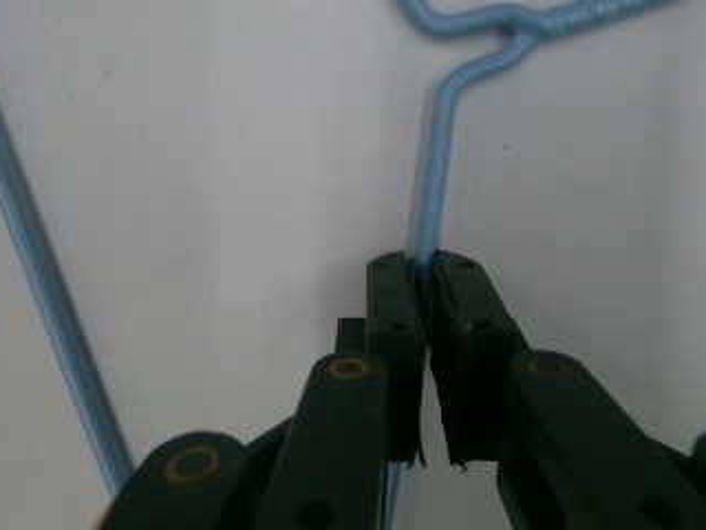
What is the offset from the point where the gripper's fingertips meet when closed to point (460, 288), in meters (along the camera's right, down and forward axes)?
(0.004, -0.004, -0.033)

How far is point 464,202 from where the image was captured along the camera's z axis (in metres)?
0.101

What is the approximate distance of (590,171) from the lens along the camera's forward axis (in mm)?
98

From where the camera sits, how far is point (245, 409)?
113 millimetres

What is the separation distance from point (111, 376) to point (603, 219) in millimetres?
117

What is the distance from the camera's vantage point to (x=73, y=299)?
112mm

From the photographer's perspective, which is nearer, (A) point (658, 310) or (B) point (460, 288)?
(B) point (460, 288)

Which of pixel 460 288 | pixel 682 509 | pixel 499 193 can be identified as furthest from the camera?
pixel 499 193

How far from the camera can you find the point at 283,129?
0.102 m

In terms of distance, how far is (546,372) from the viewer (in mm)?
62

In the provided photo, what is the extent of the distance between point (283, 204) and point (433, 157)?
3.3cm

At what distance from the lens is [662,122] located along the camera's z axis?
96 millimetres

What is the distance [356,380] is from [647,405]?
0.082 metres

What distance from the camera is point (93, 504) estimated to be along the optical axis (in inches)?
4.73

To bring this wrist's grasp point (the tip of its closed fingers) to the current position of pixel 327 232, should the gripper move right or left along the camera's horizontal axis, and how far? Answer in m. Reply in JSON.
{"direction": "left", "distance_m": 0.019}

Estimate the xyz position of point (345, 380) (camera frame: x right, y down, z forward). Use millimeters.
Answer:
(-1, 15, 61)

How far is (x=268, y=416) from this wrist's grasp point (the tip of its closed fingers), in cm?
4.4

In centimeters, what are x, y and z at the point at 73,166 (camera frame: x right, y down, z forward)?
(-6.1, -2.1, 10.6)

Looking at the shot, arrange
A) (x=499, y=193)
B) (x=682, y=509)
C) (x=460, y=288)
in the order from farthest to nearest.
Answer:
(x=499, y=193)
(x=460, y=288)
(x=682, y=509)

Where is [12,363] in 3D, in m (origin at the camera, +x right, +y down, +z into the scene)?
(-0.080, 0.023, 0.115)

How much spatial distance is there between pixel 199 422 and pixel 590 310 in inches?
3.67

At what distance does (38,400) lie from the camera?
116 mm

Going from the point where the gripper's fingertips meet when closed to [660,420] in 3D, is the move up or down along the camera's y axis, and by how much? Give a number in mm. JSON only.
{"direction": "down", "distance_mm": 28}

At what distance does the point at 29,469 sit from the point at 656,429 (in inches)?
5.90

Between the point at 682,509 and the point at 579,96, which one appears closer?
the point at 682,509

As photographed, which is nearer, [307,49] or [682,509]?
[682,509]

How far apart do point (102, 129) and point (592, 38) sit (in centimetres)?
10.4
